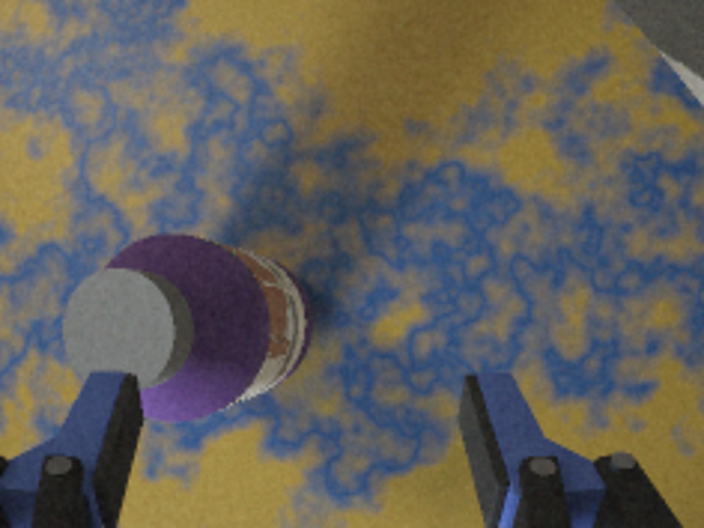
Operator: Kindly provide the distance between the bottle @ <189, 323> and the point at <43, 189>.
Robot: 155 mm.
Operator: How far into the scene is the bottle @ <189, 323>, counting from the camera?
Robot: 175 mm.
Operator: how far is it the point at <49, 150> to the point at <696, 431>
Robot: 286 mm.
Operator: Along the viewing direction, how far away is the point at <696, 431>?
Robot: 250 mm.
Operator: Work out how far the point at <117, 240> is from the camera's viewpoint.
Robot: 285 mm.
